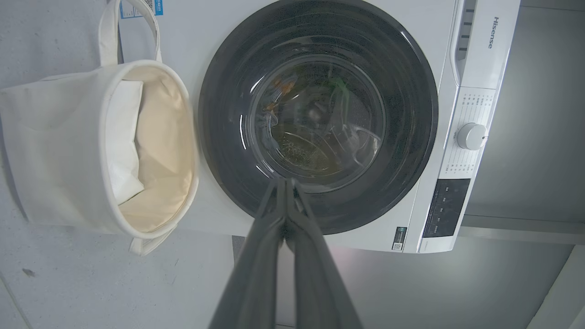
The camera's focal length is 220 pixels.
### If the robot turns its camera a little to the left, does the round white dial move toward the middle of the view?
No

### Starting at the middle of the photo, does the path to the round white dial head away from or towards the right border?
Towards

